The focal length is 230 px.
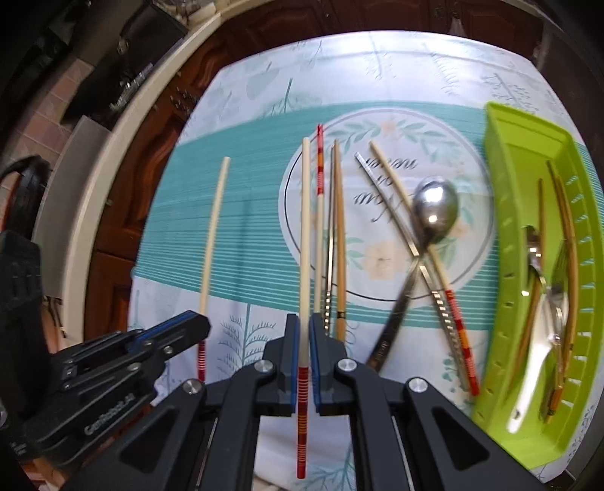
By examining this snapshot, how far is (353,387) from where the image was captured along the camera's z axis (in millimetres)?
70

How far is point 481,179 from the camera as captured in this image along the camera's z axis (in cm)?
15.2

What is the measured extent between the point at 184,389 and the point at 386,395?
68mm

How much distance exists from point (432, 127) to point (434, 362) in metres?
0.217

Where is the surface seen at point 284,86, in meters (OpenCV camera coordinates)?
(-0.028, -0.255, 0.268)

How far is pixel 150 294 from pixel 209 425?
0.914ft

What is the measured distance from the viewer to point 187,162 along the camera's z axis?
11.89 inches

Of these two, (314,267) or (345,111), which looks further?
(345,111)

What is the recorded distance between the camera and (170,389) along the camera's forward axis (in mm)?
224

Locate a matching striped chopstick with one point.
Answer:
(305,227)

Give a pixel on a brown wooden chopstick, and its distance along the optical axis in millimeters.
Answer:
(341, 246), 184 millimeters

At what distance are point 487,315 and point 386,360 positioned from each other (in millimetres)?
88

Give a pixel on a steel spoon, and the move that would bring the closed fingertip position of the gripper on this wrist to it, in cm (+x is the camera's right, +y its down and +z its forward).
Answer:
(434, 208), offset (10.0, -7.6, 2.4)

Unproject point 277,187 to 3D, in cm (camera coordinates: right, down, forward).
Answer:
(-2.6, -7.4, 22.5)

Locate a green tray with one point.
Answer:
(500, 196)

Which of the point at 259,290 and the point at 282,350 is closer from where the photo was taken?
the point at 282,350

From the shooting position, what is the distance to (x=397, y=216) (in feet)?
0.571

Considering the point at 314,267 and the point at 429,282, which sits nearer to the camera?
the point at 429,282

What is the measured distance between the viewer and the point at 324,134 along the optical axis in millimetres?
220

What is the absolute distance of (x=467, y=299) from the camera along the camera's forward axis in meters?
0.142

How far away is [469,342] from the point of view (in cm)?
13.4
